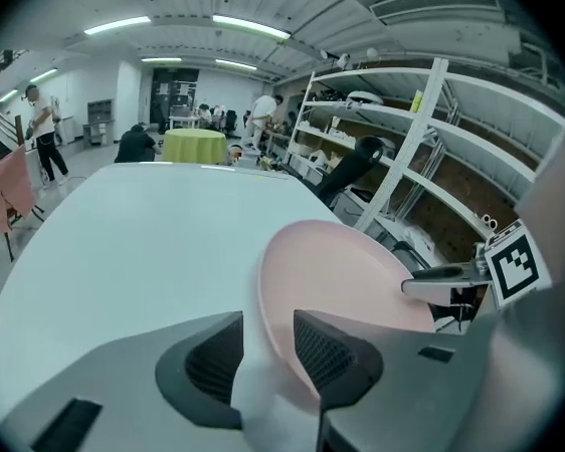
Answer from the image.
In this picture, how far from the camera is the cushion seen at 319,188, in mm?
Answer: No cushion visible.
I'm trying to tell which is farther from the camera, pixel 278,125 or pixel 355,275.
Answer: Pixel 278,125.
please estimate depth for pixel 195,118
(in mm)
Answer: Approximately 2861mm.
